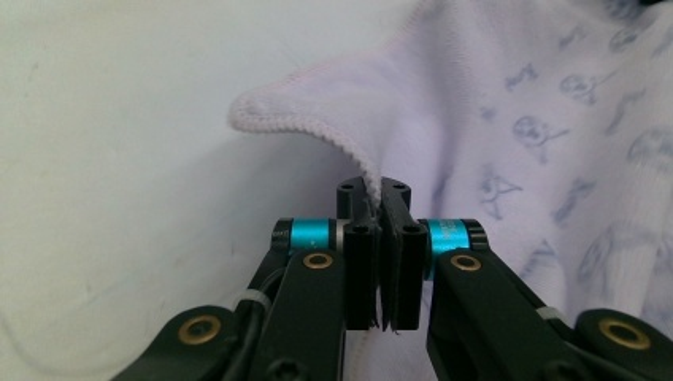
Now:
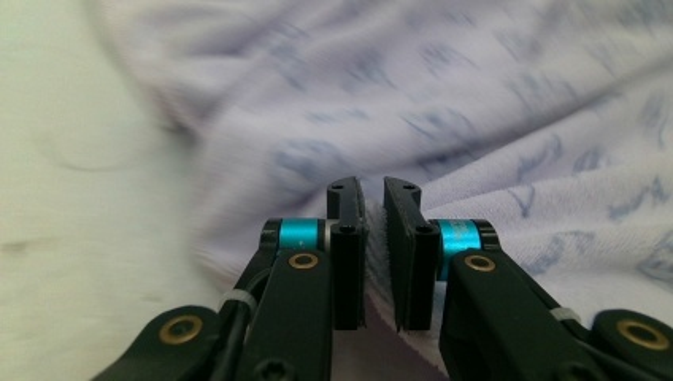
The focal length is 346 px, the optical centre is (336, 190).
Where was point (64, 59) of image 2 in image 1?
[21, 175]
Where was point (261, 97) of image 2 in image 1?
hidden
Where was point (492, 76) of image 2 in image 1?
[550, 180]
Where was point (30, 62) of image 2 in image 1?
out of view
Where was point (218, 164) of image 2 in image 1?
hidden
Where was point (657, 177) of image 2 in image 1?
out of view
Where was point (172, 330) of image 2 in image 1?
on the gripper
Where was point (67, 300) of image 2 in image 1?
out of view
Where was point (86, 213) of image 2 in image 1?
out of view
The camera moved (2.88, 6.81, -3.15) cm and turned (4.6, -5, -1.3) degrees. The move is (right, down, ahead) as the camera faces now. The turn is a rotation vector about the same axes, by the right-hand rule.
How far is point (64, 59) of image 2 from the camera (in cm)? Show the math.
Match in image 1: (21, 175)
Lens distortion: small
Without the rotation = (21, 175) rotated by (-4.6, 5, 1.3) degrees = (73, 197)
Disparity in y = 197 - 59 = 138 px
Pixels from centre = 197 - 190 = 7 px
Depth = (focal length · move down - pixels from centre · move ahead) / disparity = (346 · 6.81 - 7 · (-3.15)) / 138 = (2356.26 - (-22.05)) / 138 = 2378.31 / 138 = 17.2 cm
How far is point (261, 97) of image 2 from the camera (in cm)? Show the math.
Match in image 1: hidden, so can't triangulate
Depth by eye ≈ 15.0 cm
